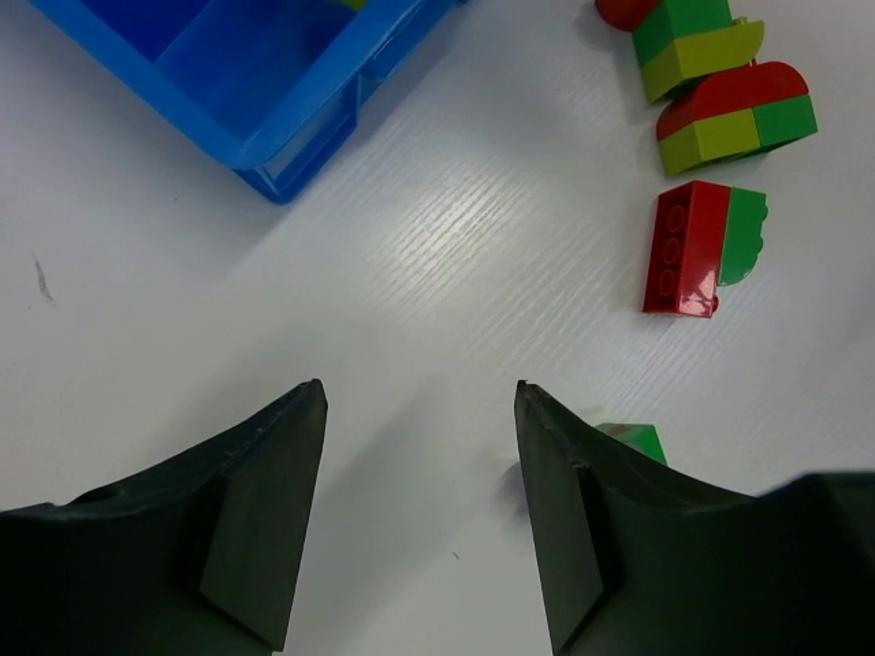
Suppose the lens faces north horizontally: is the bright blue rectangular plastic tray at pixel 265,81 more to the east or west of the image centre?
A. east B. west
B

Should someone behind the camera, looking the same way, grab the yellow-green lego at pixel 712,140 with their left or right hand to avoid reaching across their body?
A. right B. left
A

